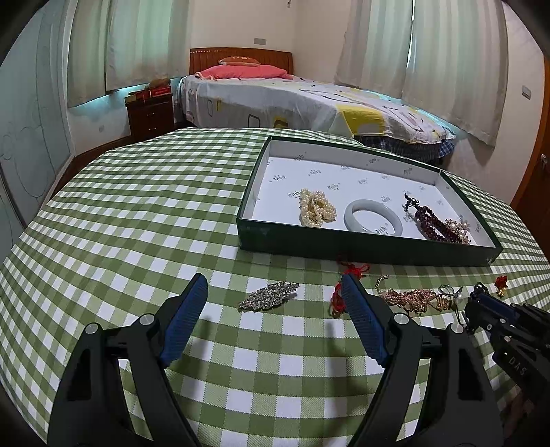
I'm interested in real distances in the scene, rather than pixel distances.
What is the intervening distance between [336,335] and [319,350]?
17 mm

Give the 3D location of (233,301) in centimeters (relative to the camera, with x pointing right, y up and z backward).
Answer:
(-3.0, -5.7, -14.3)

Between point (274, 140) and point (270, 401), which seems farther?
point (274, 140)

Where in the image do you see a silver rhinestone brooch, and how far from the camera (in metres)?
(270, 295), 0.142 metres

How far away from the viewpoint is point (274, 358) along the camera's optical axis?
4.46 inches

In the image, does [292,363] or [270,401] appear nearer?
[270,401]

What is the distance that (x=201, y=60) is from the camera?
5.535 feet

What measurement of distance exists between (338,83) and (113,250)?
2.380m

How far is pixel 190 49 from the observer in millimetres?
1553

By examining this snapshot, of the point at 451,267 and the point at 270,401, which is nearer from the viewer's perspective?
the point at 270,401

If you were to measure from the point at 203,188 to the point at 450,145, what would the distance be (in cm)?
166.8

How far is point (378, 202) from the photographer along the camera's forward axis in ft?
0.839

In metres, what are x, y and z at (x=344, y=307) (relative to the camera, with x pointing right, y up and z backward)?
(0.050, -0.062, -0.139)

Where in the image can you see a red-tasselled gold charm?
(338,304)

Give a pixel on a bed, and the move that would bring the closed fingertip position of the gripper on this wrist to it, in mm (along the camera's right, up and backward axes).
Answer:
(309, 100), offset (100, 389, -409)

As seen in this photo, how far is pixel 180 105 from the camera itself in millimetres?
1749

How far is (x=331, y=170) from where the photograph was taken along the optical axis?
1.017 feet

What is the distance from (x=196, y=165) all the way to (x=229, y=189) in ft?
0.298

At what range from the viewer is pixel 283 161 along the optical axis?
0.322m

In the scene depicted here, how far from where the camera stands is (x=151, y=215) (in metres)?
0.206
